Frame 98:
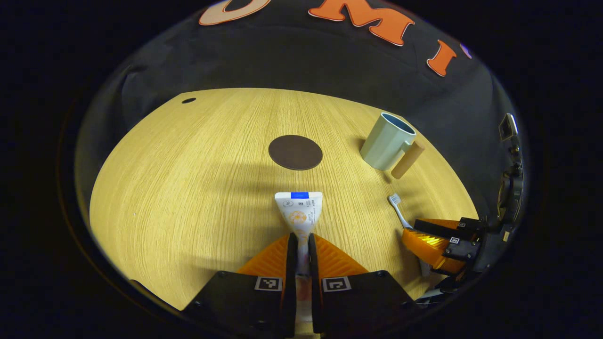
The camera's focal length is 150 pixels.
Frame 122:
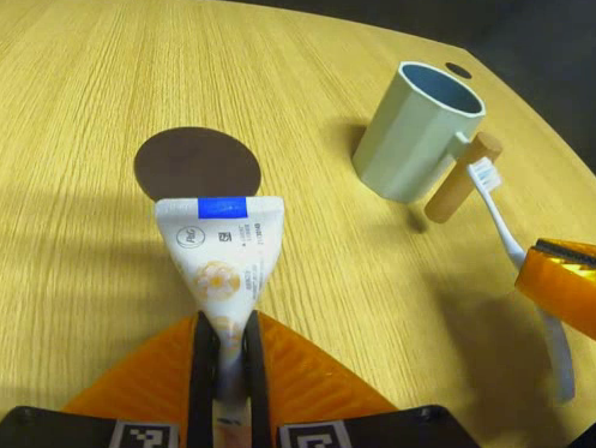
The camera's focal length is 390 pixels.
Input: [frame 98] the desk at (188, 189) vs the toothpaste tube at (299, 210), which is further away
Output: Of the desk at (188, 189) and the toothpaste tube at (299, 210), the camera is farther from the desk.
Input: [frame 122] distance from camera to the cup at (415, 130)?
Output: The estimated depth of the cup at (415, 130) from the camera is 0.250 metres.
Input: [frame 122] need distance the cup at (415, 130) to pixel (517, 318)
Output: Pixel (517, 318) lies at a distance from the cup at (415, 130) of about 0.188 metres.
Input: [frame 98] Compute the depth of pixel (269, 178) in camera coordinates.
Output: The camera sees pixel (269, 178) at a depth of 0.197 metres.
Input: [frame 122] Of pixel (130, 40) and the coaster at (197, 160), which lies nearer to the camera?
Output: Looking at pixel (130, 40) and the coaster at (197, 160), what sits nearer the lens is the coaster at (197, 160).
